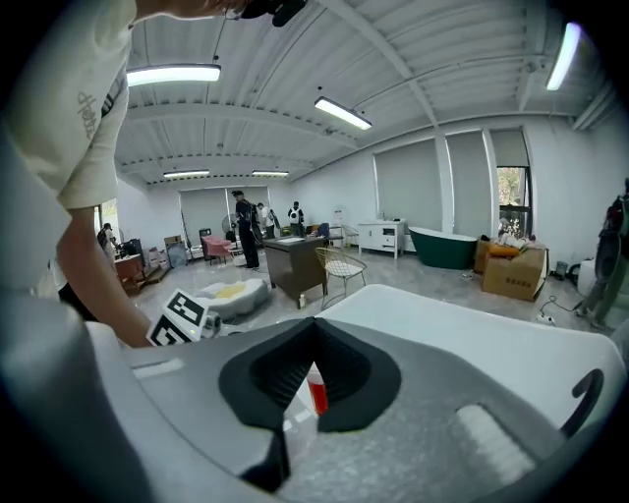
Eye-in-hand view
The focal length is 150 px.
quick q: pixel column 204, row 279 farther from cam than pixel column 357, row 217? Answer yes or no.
No.

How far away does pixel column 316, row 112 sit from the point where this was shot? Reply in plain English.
That's 1.96 metres.

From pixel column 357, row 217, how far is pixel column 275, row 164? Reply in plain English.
2.71 metres or so.

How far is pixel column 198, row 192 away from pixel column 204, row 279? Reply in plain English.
Approximately 3.14 metres.

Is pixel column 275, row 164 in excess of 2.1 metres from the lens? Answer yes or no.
Yes.

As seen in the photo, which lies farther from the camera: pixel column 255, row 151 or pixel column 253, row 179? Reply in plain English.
It's pixel column 253, row 179.

